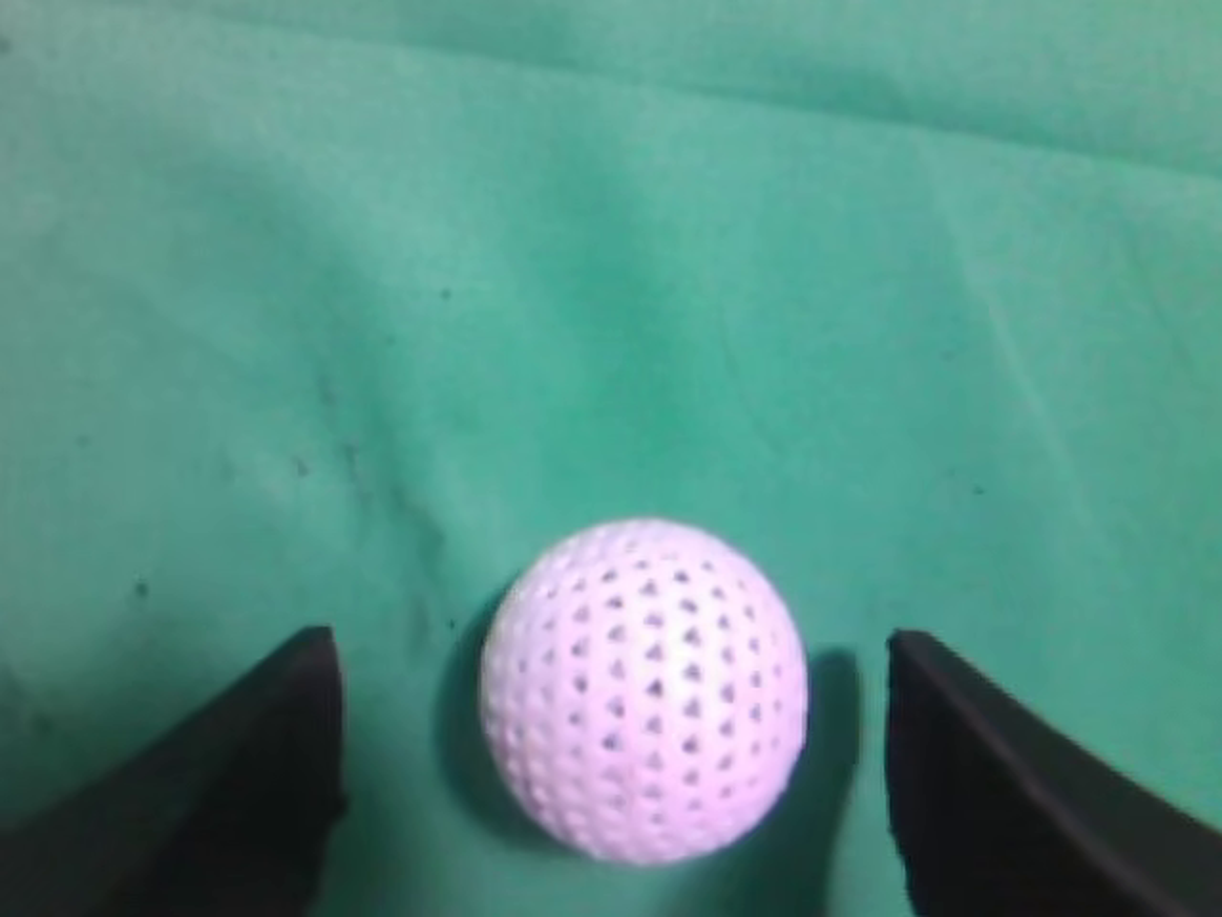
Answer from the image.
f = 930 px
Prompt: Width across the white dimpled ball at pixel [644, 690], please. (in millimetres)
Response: 40 mm

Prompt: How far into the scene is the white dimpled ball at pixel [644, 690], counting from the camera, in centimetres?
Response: 10.2 cm

